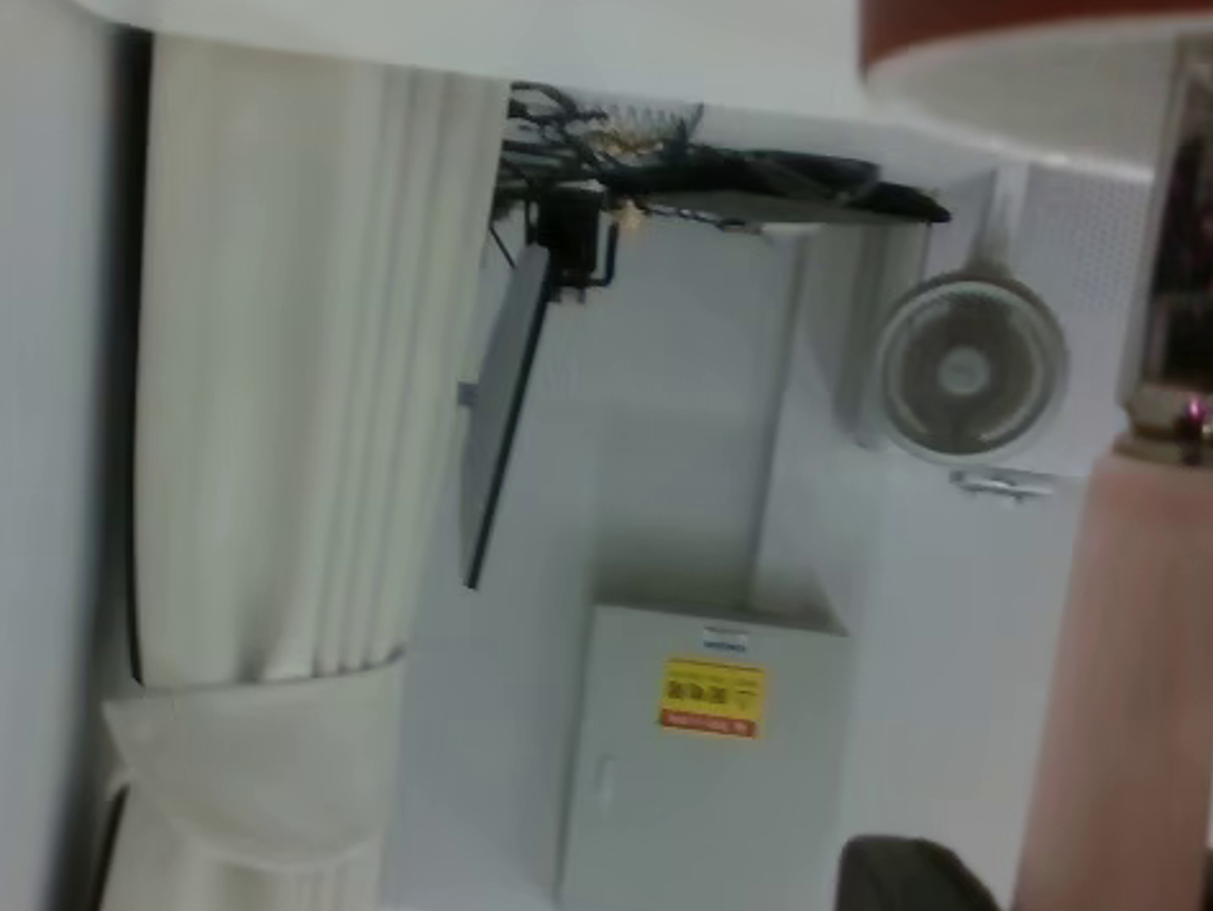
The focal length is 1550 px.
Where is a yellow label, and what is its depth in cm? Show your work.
Pixel: (715, 699)
Endpoints: (661, 693), (763, 703)
Span in pixels = sqrt((763 - 661)^2 + (703 - 693)^2) = 102 px
Actual span ≈ 27.7 cm
Depth = focal length * actual span / span in pixels = 1550 * 27.7 / 102 = 420.9 cm
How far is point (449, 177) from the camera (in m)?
0.958
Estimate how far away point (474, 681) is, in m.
4.406
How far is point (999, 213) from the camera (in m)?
3.124
